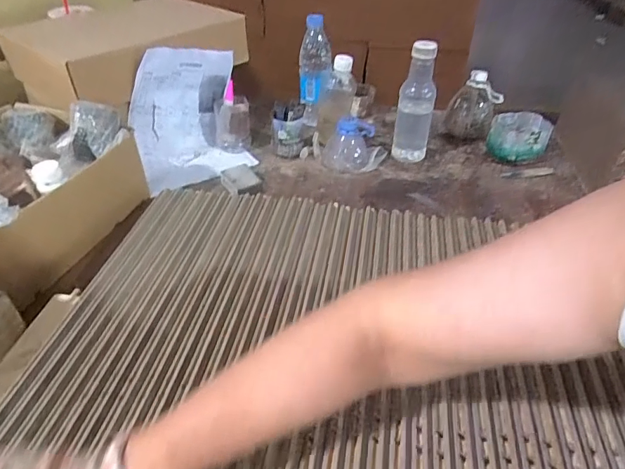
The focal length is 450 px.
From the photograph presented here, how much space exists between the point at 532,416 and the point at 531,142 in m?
0.576

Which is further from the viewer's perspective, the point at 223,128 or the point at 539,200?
the point at 223,128

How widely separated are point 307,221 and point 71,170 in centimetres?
35.7

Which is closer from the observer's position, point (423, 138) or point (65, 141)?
point (65, 141)

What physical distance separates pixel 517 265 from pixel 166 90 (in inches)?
27.59

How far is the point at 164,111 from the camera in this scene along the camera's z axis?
81.7cm

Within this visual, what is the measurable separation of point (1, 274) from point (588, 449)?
2.293 ft

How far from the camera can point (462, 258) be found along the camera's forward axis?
12.56 inches

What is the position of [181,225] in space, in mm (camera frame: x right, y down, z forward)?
(-182, -13, 628)

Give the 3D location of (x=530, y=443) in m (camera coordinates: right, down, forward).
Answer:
(0.193, 0.185, 0.401)

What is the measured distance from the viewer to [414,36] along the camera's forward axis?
204.2 centimetres

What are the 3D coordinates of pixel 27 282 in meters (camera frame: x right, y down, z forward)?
(-0.395, 0.067, 0.628)

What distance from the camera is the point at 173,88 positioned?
80.6 cm

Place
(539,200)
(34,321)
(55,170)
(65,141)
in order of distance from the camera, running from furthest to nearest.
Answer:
1. (539,200)
2. (65,141)
3. (55,170)
4. (34,321)

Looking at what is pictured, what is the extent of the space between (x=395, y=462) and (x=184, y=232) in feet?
1.283

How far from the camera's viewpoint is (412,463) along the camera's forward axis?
0.389 metres

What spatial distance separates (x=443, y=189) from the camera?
0.787 meters

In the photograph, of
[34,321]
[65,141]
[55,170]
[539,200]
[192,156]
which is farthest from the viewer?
[192,156]

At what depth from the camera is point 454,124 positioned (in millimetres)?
905

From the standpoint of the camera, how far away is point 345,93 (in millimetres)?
854

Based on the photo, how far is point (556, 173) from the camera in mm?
820

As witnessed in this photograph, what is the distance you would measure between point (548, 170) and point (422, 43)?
0.328m
